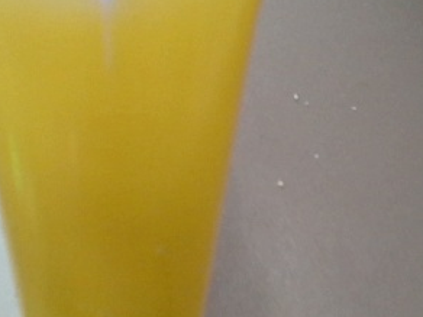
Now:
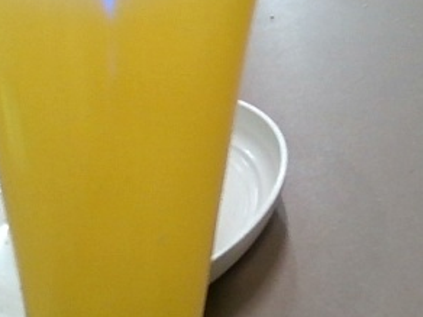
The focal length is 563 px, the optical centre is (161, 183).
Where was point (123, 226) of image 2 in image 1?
moved
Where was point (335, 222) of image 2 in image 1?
hidden
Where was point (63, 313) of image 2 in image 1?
moved
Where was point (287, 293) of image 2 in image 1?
hidden
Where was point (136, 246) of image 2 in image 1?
moved
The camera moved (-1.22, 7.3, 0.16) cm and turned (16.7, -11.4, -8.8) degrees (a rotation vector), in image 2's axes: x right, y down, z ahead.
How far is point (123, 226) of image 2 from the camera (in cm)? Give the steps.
Match in image 1: it moved, so can't triangulate
Estimated depth ≈ 7.1 cm
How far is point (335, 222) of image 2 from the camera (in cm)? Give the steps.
Match in image 1: hidden, so can't triangulate
Estimated depth ≈ 24.3 cm
